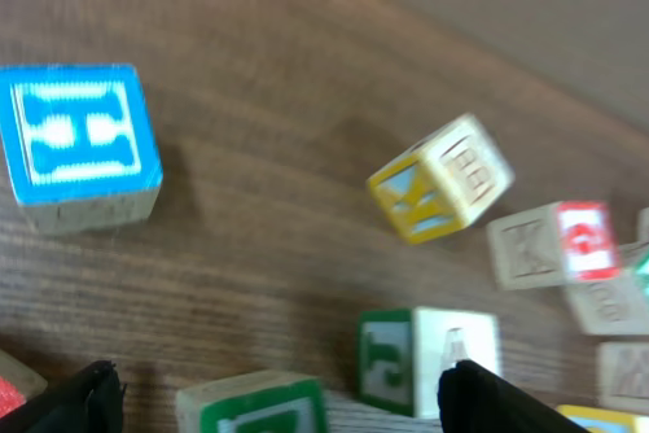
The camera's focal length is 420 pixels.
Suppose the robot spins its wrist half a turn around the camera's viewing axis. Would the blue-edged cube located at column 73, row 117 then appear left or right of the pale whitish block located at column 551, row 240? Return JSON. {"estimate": "right"}
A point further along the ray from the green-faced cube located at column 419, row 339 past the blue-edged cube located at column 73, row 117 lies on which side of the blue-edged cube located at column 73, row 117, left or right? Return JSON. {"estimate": "left"}
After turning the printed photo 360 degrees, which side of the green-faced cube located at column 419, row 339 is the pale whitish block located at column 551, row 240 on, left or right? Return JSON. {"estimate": "right"}
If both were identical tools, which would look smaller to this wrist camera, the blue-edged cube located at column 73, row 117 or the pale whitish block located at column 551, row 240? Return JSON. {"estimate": "the pale whitish block"}
